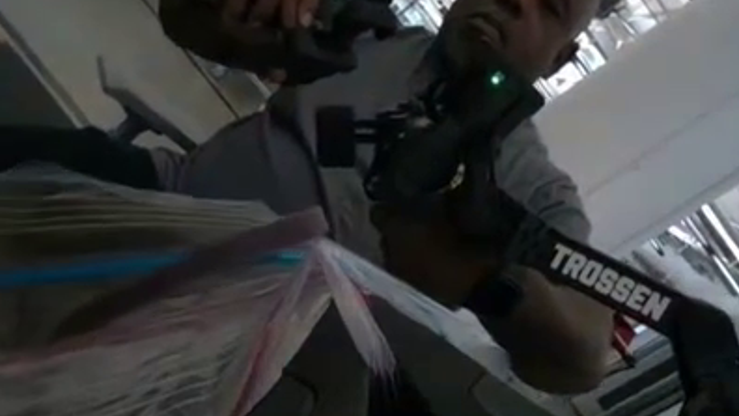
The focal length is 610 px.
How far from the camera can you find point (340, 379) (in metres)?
0.072

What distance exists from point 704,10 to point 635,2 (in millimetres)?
2246

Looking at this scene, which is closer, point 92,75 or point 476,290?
point 476,290

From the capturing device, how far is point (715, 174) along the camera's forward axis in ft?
8.179

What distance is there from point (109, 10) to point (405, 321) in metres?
3.791

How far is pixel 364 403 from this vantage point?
0.068 m

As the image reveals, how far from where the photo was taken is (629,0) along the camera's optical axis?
455.3 cm

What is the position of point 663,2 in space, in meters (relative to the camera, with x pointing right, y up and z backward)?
(2.026, 1.423, -4.384)

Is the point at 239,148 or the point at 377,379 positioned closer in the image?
the point at 377,379

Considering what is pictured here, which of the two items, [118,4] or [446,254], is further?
[118,4]

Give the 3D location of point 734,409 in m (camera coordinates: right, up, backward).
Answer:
(0.255, -0.142, -0.443)

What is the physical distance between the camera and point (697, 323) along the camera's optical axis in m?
0.469

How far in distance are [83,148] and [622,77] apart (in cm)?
234.8

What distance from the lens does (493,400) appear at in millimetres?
69

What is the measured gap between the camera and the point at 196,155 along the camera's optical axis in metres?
0.822

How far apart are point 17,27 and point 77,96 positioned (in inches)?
14.67

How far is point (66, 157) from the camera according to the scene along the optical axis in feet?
2.341
